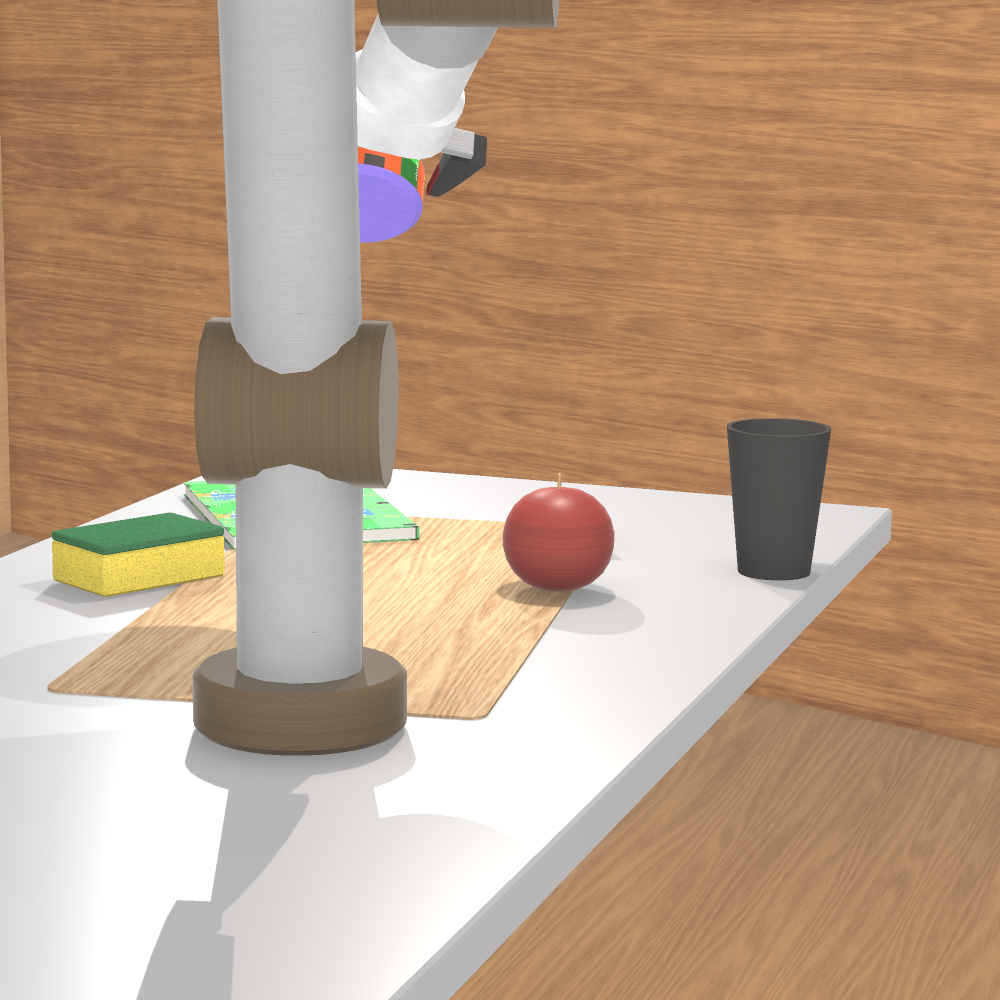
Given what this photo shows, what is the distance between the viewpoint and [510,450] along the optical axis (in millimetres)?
4873

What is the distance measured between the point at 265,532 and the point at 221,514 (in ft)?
1.875

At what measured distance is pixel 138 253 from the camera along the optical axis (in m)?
5.431

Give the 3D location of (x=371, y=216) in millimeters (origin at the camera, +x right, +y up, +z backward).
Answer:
(-84, 186, -1709)

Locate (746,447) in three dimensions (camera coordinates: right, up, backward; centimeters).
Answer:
(17.4, 3.7, -183.8)

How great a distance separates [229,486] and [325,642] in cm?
67.5

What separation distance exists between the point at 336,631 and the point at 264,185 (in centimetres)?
25.3

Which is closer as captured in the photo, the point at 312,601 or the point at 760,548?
the point at 312,601

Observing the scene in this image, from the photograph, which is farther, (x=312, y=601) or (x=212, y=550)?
(x=212, y=550)

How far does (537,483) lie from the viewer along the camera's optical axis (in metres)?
2.193

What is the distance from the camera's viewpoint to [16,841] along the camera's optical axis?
1290 millimetres

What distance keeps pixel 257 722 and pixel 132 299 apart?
4.125 meters

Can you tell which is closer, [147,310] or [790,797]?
[790,797]

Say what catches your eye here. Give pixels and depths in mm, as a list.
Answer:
- sponge (137, 554): 1787 mm

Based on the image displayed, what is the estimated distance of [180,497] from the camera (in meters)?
2.118

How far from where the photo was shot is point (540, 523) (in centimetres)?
177.4

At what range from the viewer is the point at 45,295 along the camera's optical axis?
5.635 m

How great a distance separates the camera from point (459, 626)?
171.1 centimetres
